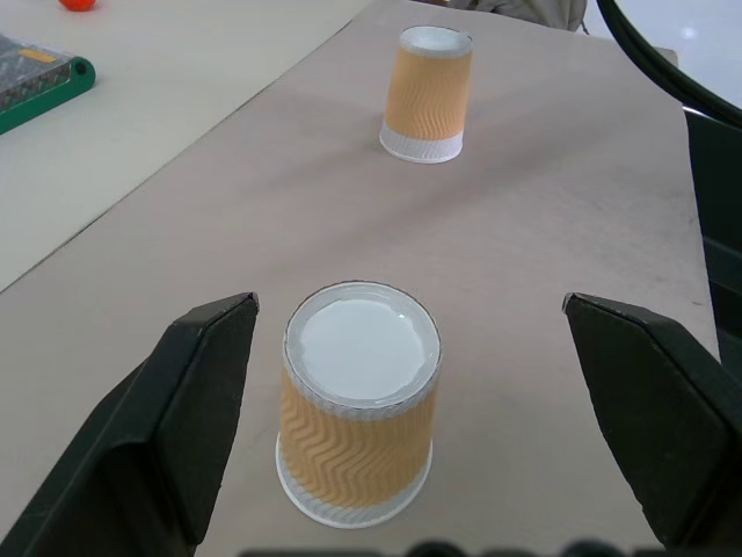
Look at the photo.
Quick one: is the cup near x=362, y=342 under 7.6cm wide?
(A) No
(B) Yes
Answer:
B
